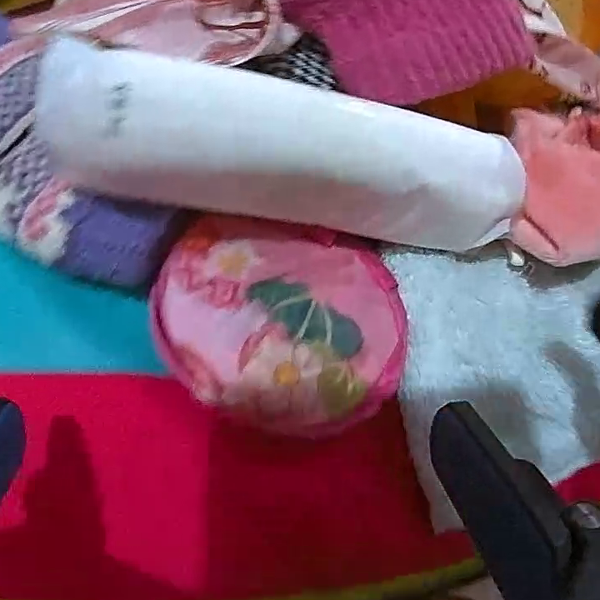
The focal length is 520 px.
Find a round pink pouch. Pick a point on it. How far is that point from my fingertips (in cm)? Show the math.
Where the fingertips would meet: at (224, 385), depth ≈ 13.1 cm
Round pink pouch: at (277, 330), depth ≈ 12.7 cm
Ahead = object depth − fingertip depth = 12.7 − 13.1 = -0.4 cm
Right of the fingertips ≈ 1.3 cm
Down from the fingertips ≈ -1.5 cm
Total distance = √(ahead² + right² + down²) = √((-0.4)² + 1.3² + (-1.5)²) = 2.0 cm
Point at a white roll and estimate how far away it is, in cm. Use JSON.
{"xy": [277, 155], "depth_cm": 11.7}
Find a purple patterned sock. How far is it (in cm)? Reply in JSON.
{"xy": [2, 172], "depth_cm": 13.8}
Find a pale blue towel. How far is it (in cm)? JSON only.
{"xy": [511, 355], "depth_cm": 13.5}
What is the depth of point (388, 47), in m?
0.136
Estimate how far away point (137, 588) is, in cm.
11.3
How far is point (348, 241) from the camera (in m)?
0.151
